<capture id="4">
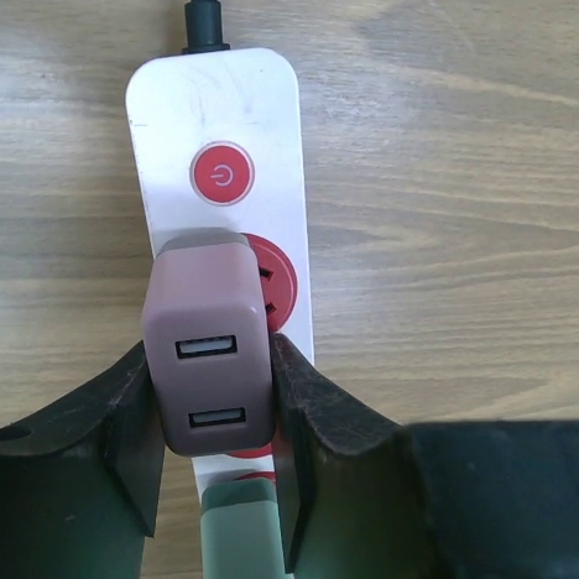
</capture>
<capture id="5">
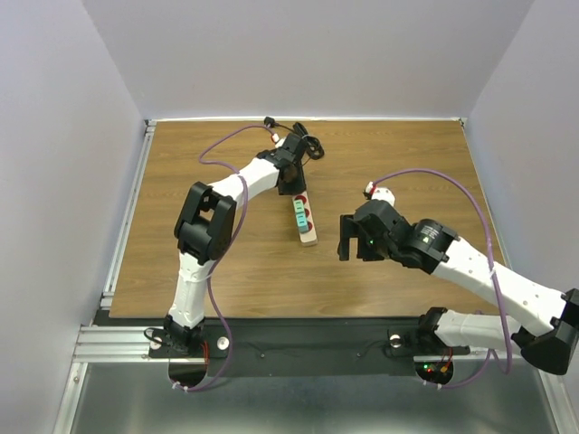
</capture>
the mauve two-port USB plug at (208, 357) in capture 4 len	5 cm
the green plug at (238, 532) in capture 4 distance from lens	15 cm
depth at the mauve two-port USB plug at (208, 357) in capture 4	11 cm
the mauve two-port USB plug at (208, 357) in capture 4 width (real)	3 cm
